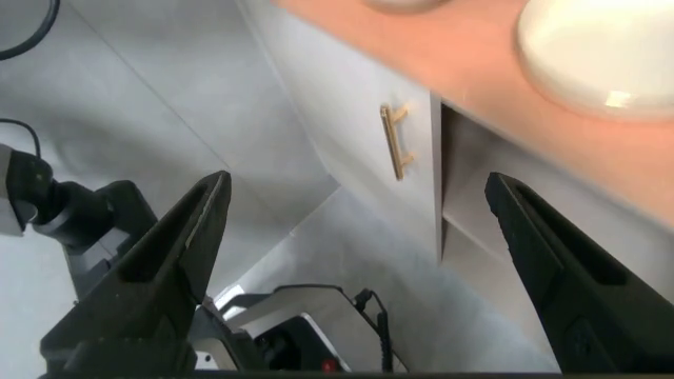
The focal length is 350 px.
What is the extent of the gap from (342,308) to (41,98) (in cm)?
66.5

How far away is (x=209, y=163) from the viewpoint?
0.797 meters

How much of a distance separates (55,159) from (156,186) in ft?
0.607

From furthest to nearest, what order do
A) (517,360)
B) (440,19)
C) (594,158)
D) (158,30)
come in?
1. (517,360)
2. (158,30)
3. (440,19)
4. (594,158)

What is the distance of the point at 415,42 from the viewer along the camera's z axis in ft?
1.053

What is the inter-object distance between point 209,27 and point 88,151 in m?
0.317

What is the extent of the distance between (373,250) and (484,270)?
0.306 m

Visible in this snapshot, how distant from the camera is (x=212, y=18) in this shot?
0.627m

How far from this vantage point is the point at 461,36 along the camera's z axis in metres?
0.308

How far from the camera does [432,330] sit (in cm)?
88.0

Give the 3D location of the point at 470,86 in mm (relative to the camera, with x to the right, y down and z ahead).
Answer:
(110, -84, 281)

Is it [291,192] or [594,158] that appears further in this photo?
[291,192]

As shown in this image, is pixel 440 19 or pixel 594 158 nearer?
pixel 594 158

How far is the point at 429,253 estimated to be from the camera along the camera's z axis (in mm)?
968

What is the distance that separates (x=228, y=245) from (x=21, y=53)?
638 millimetres

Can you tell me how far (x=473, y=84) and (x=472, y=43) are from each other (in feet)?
0.151

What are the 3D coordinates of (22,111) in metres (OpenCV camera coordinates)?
(-0.494, -0.124, 0.543)

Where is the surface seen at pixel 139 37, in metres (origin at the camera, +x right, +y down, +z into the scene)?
(-0.329, -0.255, 0.576)

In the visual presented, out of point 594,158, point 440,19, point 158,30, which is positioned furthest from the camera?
point 158,30

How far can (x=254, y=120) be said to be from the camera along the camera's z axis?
31.42 inches

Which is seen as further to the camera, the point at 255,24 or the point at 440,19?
the point at 255,24

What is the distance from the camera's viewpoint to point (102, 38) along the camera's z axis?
0.547 metres

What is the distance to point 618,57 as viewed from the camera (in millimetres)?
244
